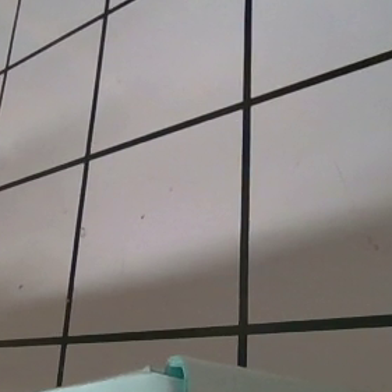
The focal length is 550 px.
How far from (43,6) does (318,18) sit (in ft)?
0.75

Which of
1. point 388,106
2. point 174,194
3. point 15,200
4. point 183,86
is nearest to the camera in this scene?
point 388,106

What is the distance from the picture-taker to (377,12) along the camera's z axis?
0.23 m

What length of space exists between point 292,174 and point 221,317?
0.206 ft

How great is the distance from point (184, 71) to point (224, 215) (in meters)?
0.09

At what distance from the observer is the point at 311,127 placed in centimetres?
22.6

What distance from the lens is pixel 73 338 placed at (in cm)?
26.0

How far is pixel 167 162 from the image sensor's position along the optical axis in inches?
10.49

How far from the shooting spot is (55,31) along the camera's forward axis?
14.72 inches

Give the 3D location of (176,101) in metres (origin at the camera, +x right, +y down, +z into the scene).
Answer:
(-0.010, -0.047, 0.278)

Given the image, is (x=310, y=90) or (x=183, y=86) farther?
(x=183, y=86)

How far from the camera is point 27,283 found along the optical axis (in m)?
0.29

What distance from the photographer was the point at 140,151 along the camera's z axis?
28.0cm

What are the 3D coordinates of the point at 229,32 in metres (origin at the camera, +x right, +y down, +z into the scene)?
(0.016, -0.078, 0.274)

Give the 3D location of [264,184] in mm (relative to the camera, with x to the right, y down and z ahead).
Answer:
(27, -4, 229)

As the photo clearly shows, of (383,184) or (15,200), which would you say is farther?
(15,200)

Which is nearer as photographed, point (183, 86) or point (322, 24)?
point (322, 24)

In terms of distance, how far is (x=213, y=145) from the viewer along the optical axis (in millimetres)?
252

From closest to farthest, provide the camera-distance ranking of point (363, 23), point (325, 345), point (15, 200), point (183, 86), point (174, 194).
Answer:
1. point (325, 345)
2. point (363, 23)
3. point (174, 194)
4. point (183, 86)
5. point (15, 200)

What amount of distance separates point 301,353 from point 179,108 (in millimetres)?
136

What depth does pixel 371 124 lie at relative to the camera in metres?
0.21

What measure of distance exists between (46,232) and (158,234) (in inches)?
3.23

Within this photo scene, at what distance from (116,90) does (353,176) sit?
0.505 ft
